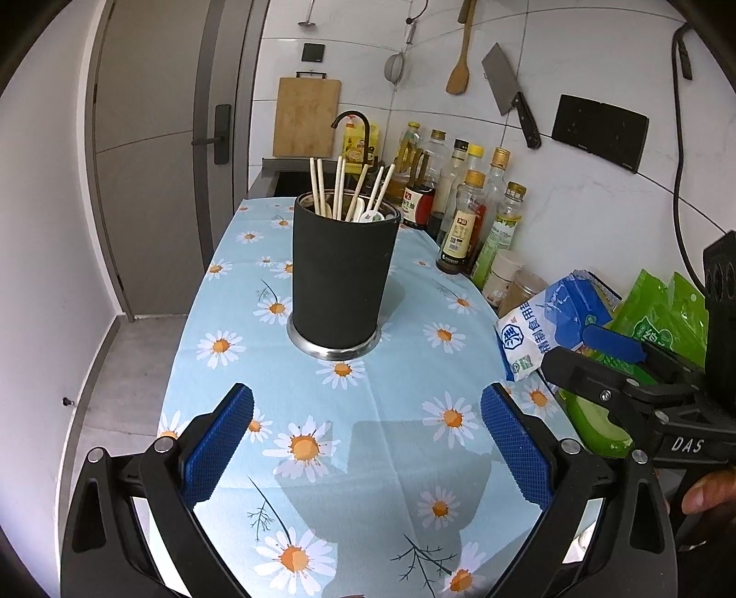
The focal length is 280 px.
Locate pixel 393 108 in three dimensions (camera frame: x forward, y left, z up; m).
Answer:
(1.000, -0.104, 0.853)

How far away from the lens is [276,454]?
0.723 feet

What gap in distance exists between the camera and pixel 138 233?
108.1 cm

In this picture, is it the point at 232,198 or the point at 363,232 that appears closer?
the point at 363,232

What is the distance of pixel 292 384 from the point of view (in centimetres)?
28.6

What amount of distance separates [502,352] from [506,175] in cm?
34.4

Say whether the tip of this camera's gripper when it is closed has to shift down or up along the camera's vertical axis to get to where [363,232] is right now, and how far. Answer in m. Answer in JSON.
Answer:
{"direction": "up", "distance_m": 0.099}

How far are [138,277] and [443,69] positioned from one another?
1749 mm

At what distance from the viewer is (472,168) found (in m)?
0.503

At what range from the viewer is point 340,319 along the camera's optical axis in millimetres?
298

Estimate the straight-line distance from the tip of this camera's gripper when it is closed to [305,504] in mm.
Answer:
149

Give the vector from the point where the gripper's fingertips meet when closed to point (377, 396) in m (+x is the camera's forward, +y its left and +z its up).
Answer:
(0.161, -0.009, -0.059)

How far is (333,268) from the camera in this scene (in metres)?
0.259

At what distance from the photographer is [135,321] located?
4.458 feet

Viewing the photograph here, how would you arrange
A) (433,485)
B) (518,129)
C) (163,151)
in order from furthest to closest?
1. (163,151)
2. (518,129)
3. (433,485)

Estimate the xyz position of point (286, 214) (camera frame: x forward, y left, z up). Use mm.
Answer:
(653, 204, 229)

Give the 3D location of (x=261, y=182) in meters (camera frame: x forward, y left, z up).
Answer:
(0.886, 0.384, 0.444)

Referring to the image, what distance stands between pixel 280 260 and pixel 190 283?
1231 mm

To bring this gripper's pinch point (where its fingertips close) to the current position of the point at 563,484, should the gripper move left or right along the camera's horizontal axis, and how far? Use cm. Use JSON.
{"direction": "right", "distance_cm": 5.1}

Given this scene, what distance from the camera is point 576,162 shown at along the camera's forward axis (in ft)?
1.014

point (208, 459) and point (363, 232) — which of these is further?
point (363, 232)

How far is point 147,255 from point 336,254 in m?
1.513

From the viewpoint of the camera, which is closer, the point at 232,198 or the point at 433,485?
the point at 433,485

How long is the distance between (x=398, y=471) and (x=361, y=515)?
0.055 m

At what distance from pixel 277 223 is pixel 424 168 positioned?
37.3 cm

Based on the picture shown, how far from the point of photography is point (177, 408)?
22.8 cm

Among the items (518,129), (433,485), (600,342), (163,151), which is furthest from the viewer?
(163,151)
